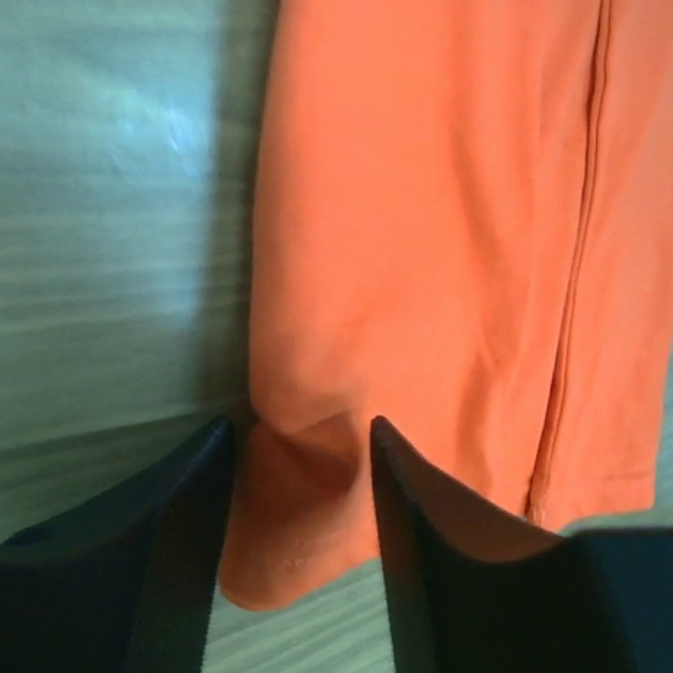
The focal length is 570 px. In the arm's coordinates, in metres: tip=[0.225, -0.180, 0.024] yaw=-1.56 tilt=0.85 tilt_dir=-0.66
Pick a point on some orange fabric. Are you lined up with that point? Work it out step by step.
Orange fabric: pixel (484, 168)
Going straight down, the gripper lands at: (296, 428)
Error right in the image ≈ 0.069 m
Error up in the image ≈ 0.067 m
Image right, in the arm's axes = (cos(yaw), sin(yaw)) = (cos(-1.56), sin(-1.56)) = (0.011, -1.000)
Image up, in the arm's axes = (-sin(yaw), cos(yaw)) = (1.000, 0.011)
Move = error right × image right + error up × image up = 0.069 × (0.011, -1.000) + 0.067 × (1.000, 0.011) = (0.068, -0.068) m
Target = tip + move = (0.225, -0.180) + (0.068, -0.068) = (0.293, -0.248) m
Length of the move = √(0.068² + (-0.068)²) = 0.096 m
Lined up (within 0.02 m)? 0.096 ≥ 0.02, so no
